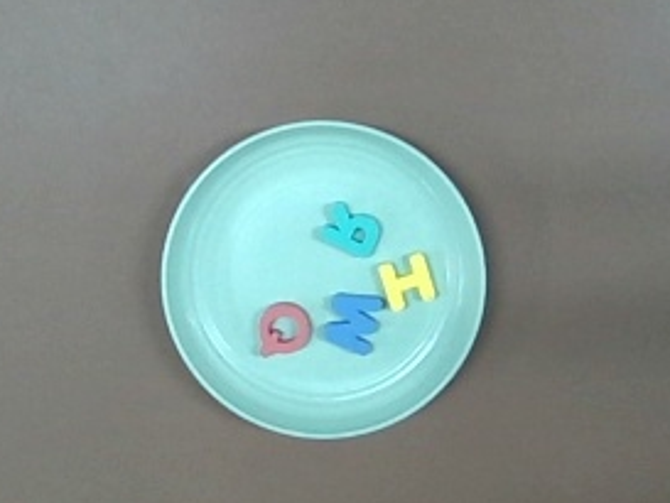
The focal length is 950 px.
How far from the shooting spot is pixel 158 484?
634 mm

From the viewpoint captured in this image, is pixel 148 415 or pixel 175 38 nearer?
pixel 175 38

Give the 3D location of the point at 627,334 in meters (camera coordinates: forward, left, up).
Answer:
(0.618, -0.189, -0.054)

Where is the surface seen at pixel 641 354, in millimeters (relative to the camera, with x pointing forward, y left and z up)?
(620, -199, -67)

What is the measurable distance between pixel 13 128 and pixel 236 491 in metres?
0.277

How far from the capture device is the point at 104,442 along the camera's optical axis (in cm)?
62.9

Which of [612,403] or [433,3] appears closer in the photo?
[433,3]

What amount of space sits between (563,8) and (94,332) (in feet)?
1.180

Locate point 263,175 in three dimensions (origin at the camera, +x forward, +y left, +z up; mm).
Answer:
(593, 45, 47)

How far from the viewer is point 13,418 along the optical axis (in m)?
0.626

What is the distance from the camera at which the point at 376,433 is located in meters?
0.629

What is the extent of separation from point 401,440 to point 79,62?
318mm

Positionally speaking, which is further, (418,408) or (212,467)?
(212,467)

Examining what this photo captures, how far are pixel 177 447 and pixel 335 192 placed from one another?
0.199m

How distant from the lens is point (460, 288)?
1.956 ft

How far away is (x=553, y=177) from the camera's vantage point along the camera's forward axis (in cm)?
60.0

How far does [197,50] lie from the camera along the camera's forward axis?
58.6 centimetres

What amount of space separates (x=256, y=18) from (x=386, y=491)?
31.9 cm

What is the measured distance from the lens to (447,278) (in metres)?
0.600

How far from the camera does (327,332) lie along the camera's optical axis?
23.96 inches

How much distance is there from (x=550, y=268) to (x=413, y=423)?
13.5 centimetres
